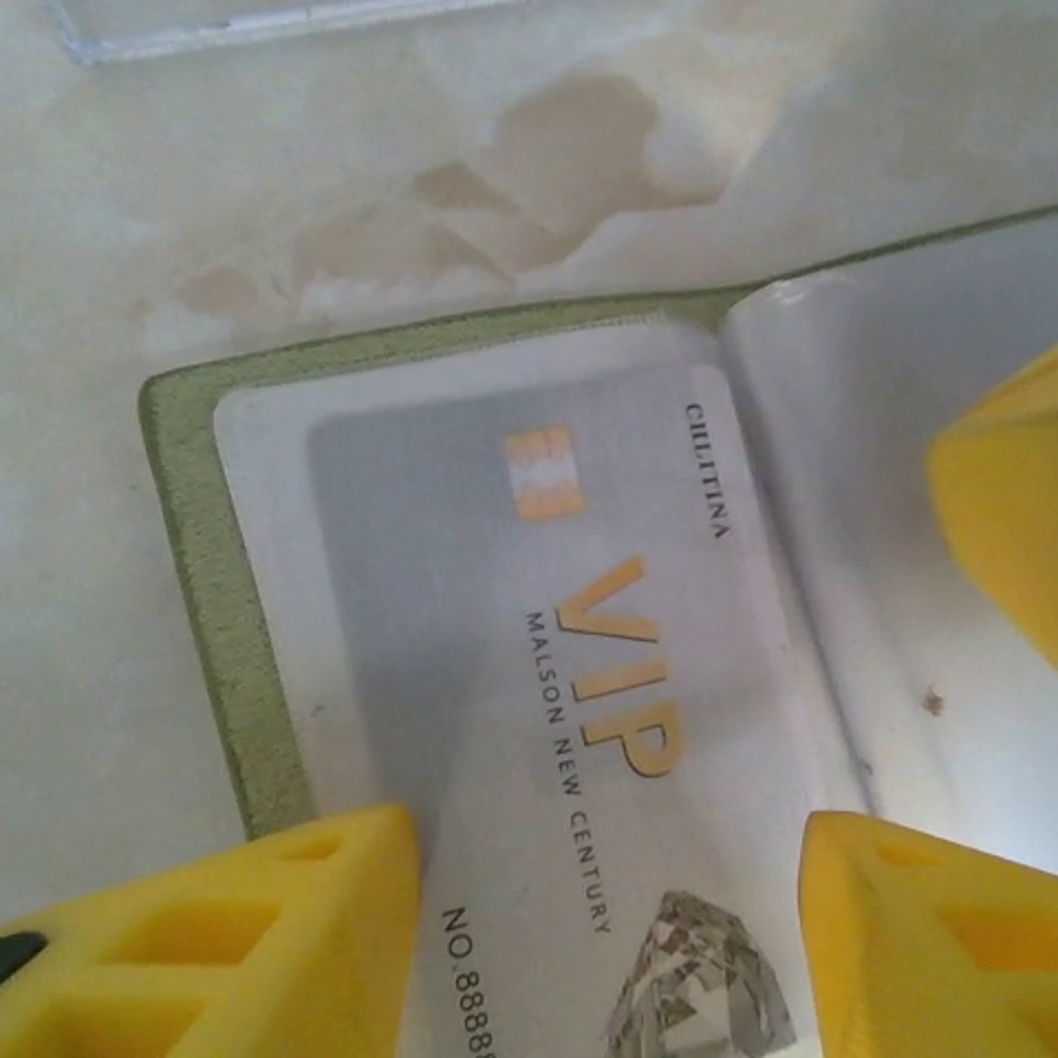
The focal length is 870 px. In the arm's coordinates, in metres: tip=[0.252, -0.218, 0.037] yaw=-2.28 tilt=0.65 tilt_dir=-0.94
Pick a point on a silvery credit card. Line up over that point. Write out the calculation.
Silvery credit card: at (565, 633)
Going straight down, the gripper lands at: (593, 835)
Offset right in the picture ≈ -0.005 m
Offset up in the picture ≈ 0.024 m
Picture right, in the arm's axes = (cos(yaw), sin(yaw)) = (cos(-2.28), sin(-2.28)) = (-0.651, -0.759)
Picture up, in the arm's axes = (-sin(yaw), cos(yaw)) = (0.759, -0.651)
Move = offset right · picture right + offset up · picture up = -0.005 · (-0.651, -0.759) + 0.024 · (0.759, -0.651) = (0.021, -0.012) m
Target = tip + move = (0.252, -0.218) + (0.021, -0.012) = (0.273, -0.230) m
Distance to move = √(0.021² + (-0.012)²) = 0.024 m
Already lined up (within 0.02 m)? 0.024 ≥ 0.02, so no
